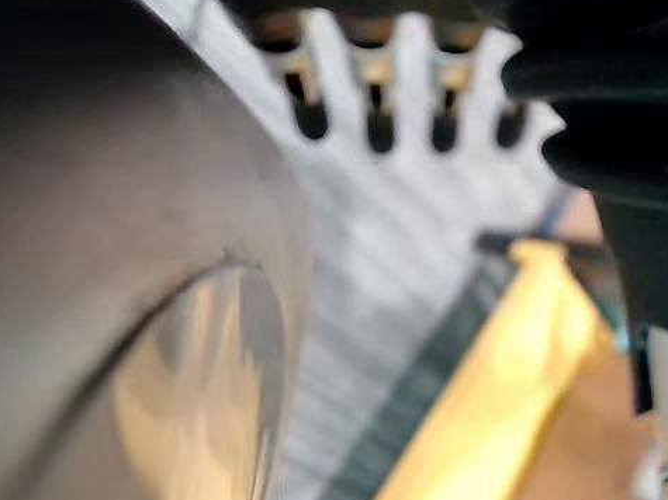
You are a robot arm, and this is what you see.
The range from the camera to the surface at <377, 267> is 67.5 centimeters.
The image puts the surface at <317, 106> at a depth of 15.0 centimeters.
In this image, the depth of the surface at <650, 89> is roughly 4.8 centimeters.
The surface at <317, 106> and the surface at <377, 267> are 53.6 centimeters apart.
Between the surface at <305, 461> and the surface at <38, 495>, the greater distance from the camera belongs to the surface at <305, 461>.
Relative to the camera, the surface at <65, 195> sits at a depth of 10.0 centimeters.
